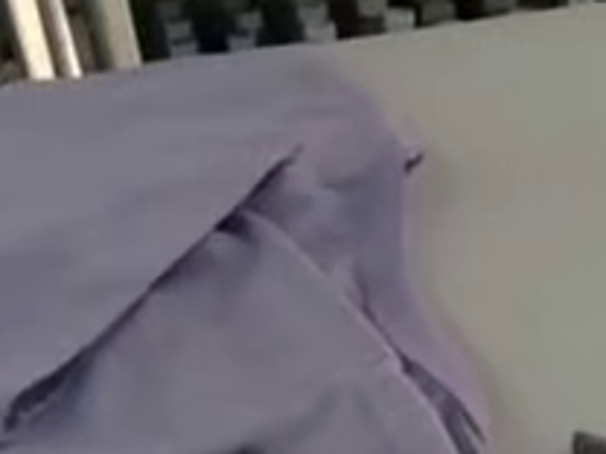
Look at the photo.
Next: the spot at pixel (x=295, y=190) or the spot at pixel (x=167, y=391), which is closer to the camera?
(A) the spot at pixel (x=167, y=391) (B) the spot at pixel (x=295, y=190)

(A) the spot at pixel (x=167, y=391)

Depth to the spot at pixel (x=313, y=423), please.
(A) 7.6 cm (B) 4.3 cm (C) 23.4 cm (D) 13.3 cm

(C) 23.4 cm

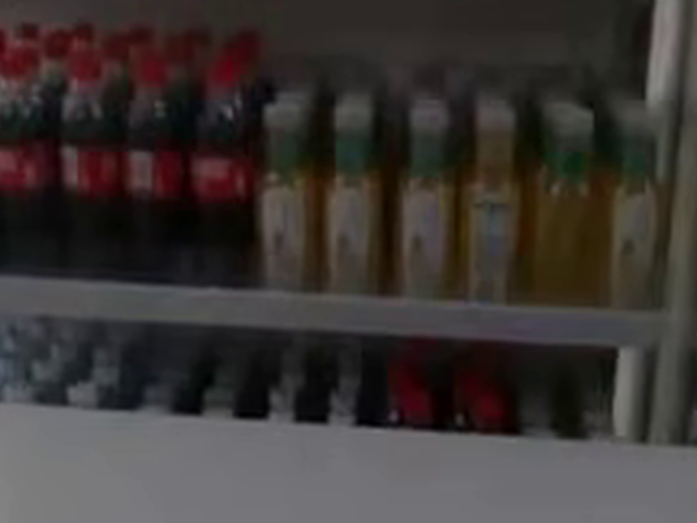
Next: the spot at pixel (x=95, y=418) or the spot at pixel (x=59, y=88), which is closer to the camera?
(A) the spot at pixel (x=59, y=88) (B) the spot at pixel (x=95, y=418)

(B) the spot at pixel (x=95, y=418)

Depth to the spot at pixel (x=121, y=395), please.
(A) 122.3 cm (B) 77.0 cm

(A) 122.3 cm

